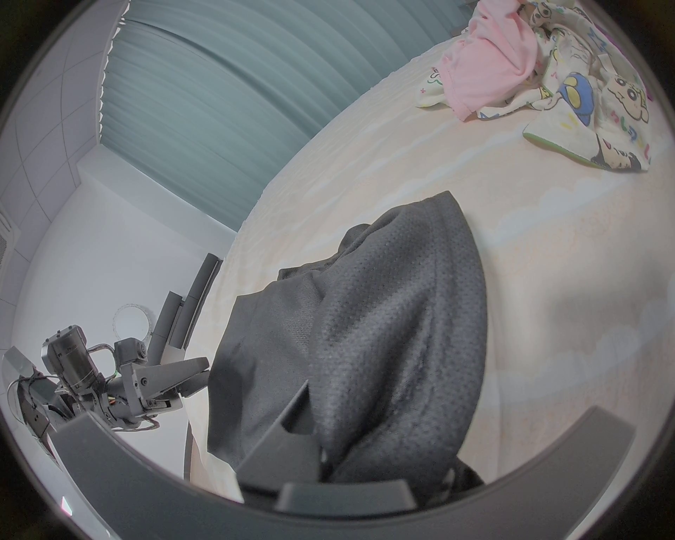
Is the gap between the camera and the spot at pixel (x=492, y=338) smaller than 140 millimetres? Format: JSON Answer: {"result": true}
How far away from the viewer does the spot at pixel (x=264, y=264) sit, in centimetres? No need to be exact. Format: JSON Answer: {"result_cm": 33}
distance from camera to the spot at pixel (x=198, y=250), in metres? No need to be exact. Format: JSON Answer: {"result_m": 1.97}
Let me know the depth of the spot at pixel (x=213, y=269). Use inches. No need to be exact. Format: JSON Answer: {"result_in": 80}
